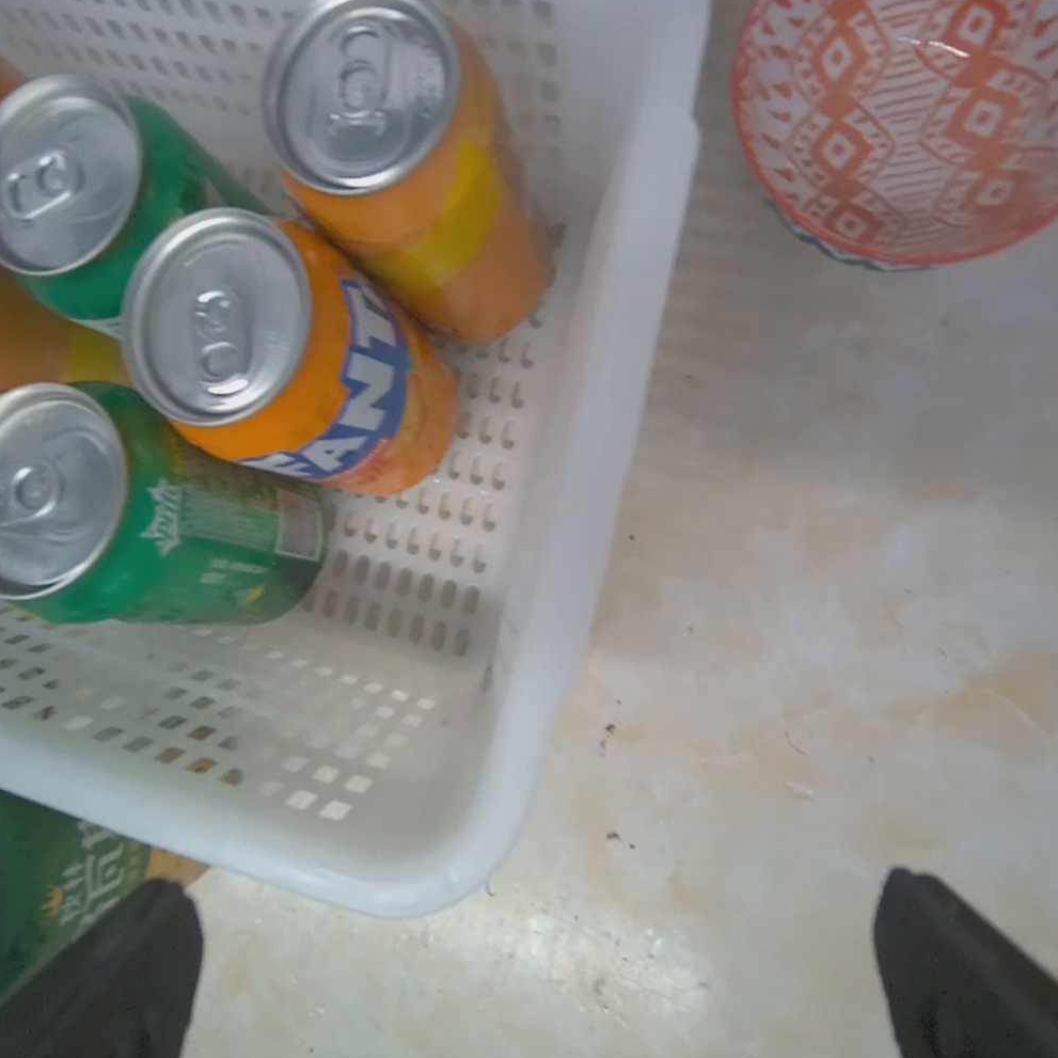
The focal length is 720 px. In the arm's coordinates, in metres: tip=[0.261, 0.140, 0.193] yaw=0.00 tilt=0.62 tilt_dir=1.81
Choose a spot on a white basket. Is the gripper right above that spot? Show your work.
White basket: at (322, 748)
Going straight down, the gripper lands at: (626, 680)
Error right in the picture ≈ -0.089 m
Error up in the picture ≈ -0.013 m
Picture right, in the arm's axes = (cos(yaw), sin(yaw)) = (cos(0.00), sin(0.00)) = (1.000, 0.000)
Picture up, in the arm's axes = (-sin(yaw), cos(yaw)) = (0.000, 1.000)
Move = error right · picture right + error up · picture up = -0.089 · (1.000, 0.000) + (-0.013) · (0.000, 1.000) = (-0.089, -0.013) m
Target = tip + move = (0.261, 0.140) + (-0.089, -0.013) = (0.172, 0.127) m
Length of the move = √((-0.089)² + (-0.013)²) = 0.090 m
Lined up (within 0.02 m)? 0.090 ≥ 0.02, so no
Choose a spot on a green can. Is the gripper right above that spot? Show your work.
Green can: at (88, 170)
Going straight down, the gripper lands at: (626, 680)
Error right in the picture ≈ -0.137 m
Error up in the picture ≈ 0.138 m
Picture right, in the arm's axes = (cos(yaw), sin(yaw)) = (cos(0.00), sin(0.00)) = (1.000, 0.000)
Picture up, in the arm's axes = (-sin(yaw), cos(yaw)) = (0.000, 1.000)
Move = error right · picture right + error up · picture up = -0.137 · (1.000, 0.000) + 0.138 · (0.000, 1.000) = (-0.137, 0.138) m
Target = tip + move = (0.261, 0.140) + (-0.137, 0.138) = (0.124, 0.278) m
Length of the move = √((-0.137)² + 0.138²) = 0.194 m
Lined up (within 0.02 m)? 0.194 ≥ 0.02, so no
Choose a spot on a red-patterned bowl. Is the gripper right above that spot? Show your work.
Red-patterned bowl: at (934, 54)
Going straight down, the gripper lands at: (626, 680)
Error right in the picture ≈ 0.114 m
Error up in the picture ≈ 0.211 m
Picture right, in the arm's axes = (cos(yaw), sin(yaw)) = (cos(0.00), sin(0.00)) = (1.000, 0.000)
Picture up, in the arm's axes = (-sin(yaw), cos(yaw)) = (0.000, 1.000)
Move = error right · picture right + error up · picture up = 0.114 · (1.000, 0.000) + 0.211 · (0.000, 1.000) = (0.114, 0.211) m
Target = tip + move = (0.261, 0.140) + (0.114, 0.211) = (0.375, 0.351) m
Length of the move = √(0.114² + 0.211²) = 0.240 m
Lined up (within 0.02 m)? 0.240 ≥ 0.02, so no
